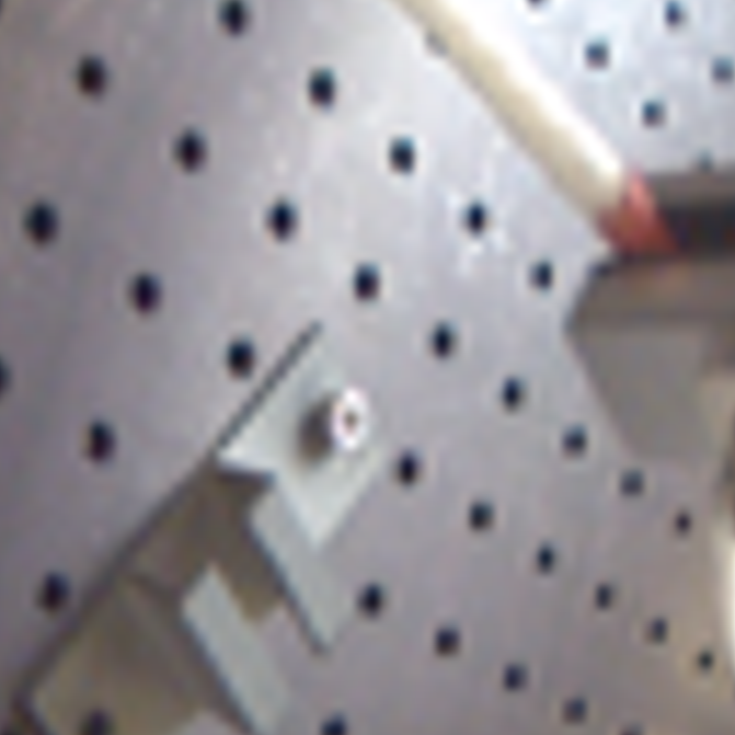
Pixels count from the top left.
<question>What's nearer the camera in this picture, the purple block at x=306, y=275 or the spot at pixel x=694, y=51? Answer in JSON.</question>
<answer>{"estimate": null}</answer>
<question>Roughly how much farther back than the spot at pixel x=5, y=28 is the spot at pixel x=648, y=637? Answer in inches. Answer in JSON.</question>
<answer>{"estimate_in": 4.6}</answer>
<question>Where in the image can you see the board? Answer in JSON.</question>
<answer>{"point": [189, 51]}</answer>
